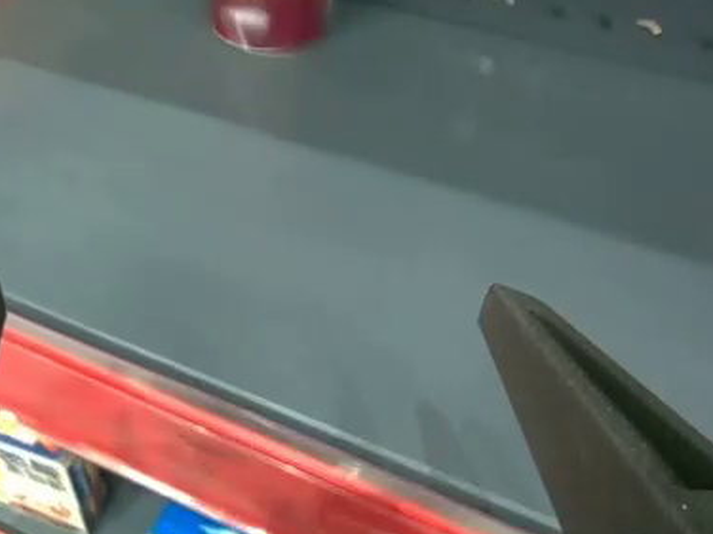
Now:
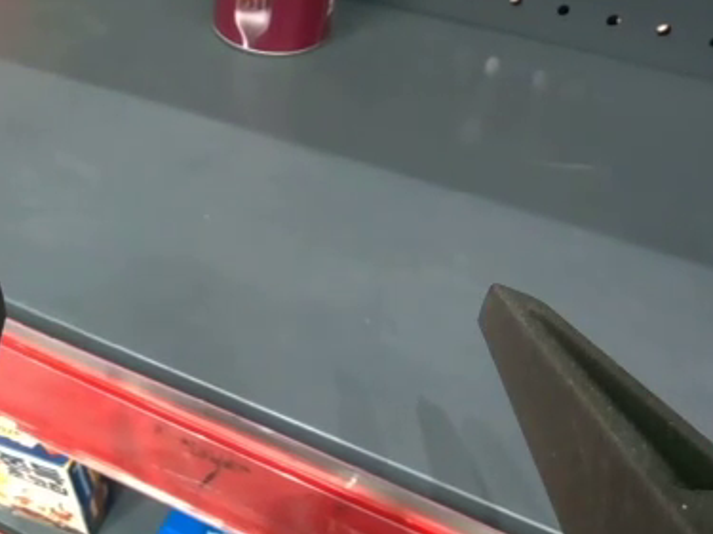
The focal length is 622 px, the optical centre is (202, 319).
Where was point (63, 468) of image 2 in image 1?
[62, 465]
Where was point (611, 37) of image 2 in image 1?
[604, 38]
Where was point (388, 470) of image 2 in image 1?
[388, 464]
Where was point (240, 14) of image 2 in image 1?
[239, 14]
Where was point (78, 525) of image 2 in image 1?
[76, 522]
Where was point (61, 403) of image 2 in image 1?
[62, 398]
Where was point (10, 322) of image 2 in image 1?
[15, 319]
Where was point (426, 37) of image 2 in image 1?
[423, 36]
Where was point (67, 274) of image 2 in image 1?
[68, 270]
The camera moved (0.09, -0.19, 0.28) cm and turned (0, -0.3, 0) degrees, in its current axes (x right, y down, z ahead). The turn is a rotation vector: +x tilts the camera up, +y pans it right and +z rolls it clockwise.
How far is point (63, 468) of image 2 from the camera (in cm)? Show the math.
In image 1: (62, 465)
Lens distortion: small
Corrected for the turn = (62, 465) rotated by (0, 0.3, 0) degrees = (65, 465)
Shift in y = 465 − 468 = -3 px, too small to triangulate
Depth ≈ 47.5 cm
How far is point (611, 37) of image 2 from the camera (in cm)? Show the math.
In image 1: (604, 38)
Lens distortion: small
Corrected for the turn = (604, 38) rotated by (0, 0.3, 0) degrees = (609, 37)
Shift in x = 609 − 611 = -2 px, too small to triangulate
Depth ≈ 35.7 cm
